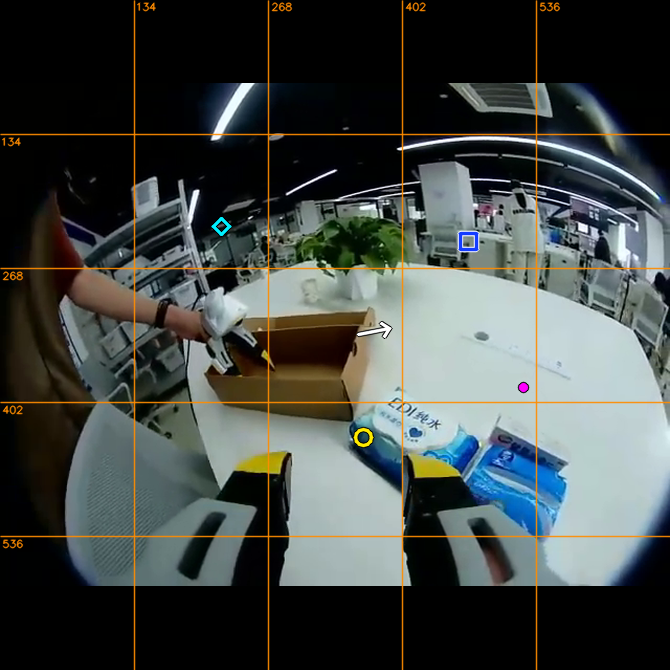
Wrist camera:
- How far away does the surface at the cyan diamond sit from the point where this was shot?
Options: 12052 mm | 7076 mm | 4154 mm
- 4154 mm
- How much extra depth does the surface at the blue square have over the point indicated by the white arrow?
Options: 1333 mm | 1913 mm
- 1913 mm
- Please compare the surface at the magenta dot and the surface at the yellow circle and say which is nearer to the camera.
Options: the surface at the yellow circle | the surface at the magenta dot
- the surface at the yellow circle
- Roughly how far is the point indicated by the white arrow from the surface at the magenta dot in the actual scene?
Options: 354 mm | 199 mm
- 354 mm
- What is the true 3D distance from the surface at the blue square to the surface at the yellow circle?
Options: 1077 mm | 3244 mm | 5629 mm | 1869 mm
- 3244 mm
